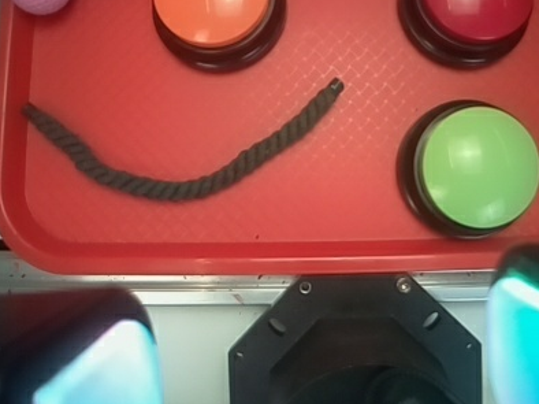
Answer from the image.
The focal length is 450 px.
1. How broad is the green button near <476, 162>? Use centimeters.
7.3cm
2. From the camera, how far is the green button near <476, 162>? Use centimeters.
26.0cm
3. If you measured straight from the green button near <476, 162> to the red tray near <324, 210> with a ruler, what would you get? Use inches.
3.8in
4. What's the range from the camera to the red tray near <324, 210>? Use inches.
11.3in
